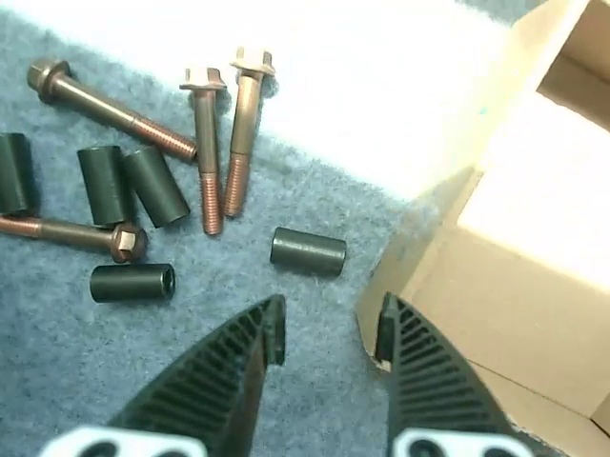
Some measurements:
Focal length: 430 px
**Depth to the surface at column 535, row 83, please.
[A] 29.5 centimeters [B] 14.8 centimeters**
B

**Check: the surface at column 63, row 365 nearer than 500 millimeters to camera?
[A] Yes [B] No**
A

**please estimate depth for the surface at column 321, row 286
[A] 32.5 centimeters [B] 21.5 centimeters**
B

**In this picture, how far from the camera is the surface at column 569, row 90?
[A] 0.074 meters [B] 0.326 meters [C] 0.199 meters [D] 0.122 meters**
C

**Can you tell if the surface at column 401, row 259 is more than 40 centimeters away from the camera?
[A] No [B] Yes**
A

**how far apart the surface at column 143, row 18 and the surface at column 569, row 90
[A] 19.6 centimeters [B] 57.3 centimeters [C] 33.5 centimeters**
A

